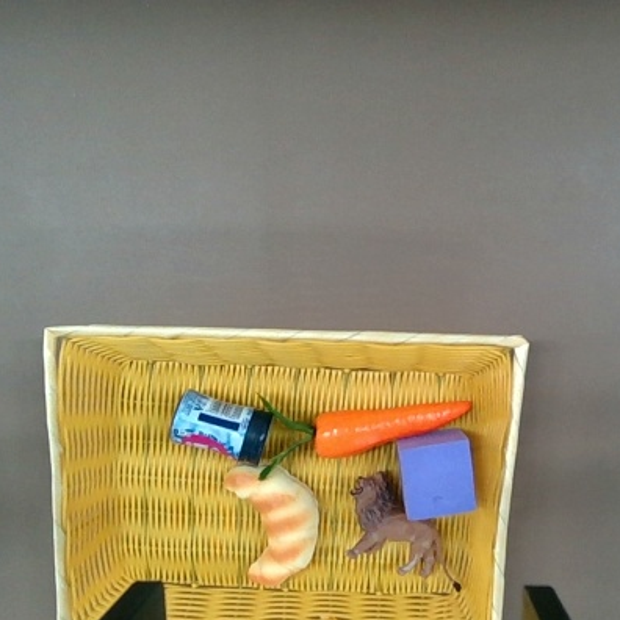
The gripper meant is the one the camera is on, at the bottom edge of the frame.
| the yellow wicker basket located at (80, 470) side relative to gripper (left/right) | left |
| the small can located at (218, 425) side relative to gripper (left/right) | left |
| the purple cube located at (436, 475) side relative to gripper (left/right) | right |
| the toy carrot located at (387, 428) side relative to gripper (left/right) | right |
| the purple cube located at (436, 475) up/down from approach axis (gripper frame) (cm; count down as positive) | 6.1 |
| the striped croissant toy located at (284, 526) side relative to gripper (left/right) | left |
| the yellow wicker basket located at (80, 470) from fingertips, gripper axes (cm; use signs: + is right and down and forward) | (-25.5, 6.2, 35.8) |
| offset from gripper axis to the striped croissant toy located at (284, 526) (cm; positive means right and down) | (-8.0, 11.4) |
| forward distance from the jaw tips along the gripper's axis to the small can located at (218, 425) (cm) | 34.8 |
